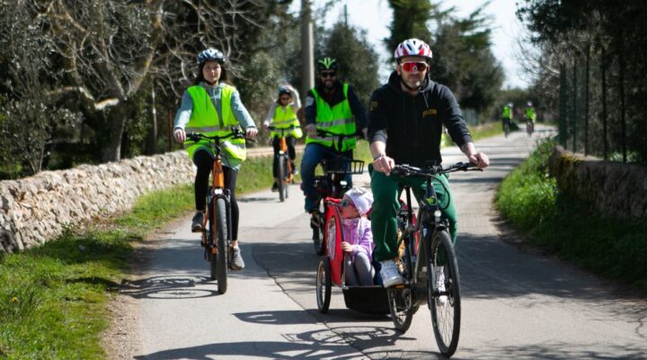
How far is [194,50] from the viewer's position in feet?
75.4

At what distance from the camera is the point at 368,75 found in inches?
1652

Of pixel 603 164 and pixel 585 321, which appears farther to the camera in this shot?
pixel 603 164

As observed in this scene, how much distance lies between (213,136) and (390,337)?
3173 mm

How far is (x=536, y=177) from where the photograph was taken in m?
16.1

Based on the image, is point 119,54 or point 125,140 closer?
point 119,54

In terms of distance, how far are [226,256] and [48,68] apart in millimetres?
11566

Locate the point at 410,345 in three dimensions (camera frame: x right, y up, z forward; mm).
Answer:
(549, -1044, 6527)

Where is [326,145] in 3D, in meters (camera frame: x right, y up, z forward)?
(0.03, 0.37, 10.88)

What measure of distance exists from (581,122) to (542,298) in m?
7.12

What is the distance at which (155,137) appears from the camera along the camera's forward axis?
24719 millimetres

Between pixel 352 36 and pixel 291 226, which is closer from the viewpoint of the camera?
pixel 291 226

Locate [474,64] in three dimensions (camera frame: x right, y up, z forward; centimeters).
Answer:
(882, 673, 6006)

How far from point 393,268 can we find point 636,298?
8.28ft

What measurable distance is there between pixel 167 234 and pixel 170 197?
139 inches

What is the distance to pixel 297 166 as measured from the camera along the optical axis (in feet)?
79.0

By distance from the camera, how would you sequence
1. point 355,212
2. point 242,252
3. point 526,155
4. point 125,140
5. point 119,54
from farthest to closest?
1. point 526,155
2. point 125,140
3. point 119,54
4. point 242,252
5. point 355,212

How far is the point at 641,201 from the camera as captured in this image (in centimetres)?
1012

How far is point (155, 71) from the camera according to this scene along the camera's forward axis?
66.6 ft

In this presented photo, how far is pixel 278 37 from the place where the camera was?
2562cm

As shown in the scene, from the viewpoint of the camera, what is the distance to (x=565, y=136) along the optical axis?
16875mm

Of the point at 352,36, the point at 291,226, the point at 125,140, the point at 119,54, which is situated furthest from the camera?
the point at 352,36

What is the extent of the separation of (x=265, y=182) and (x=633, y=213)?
11.8 meters
